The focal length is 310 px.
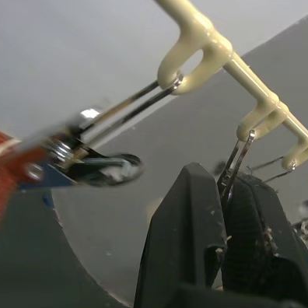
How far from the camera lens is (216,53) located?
0.339ft

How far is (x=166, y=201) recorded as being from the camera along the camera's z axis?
8.0 centimetres

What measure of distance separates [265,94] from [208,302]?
0.300ft

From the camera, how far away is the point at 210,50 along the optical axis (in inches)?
4.06

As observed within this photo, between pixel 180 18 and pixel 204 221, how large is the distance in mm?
71

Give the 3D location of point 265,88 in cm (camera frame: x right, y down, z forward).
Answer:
(4.3, -2.6, 11.6)

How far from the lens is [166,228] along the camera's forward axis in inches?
2.81

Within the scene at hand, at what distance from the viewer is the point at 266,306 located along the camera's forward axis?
4.7 cm

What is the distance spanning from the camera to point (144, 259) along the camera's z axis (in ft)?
0.23

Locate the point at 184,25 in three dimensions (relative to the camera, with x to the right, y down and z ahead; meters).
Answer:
(0.010, -0.041, 0.100)

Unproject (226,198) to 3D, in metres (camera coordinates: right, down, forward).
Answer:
(0.021, 0.013, 0.085)

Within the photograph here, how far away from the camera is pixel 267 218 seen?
0.07 metres

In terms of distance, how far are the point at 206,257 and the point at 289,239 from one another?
0.02 meters

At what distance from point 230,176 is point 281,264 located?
3.5 centimetres

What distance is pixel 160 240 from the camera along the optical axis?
0.229 feet

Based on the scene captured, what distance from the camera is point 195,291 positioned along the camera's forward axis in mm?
47
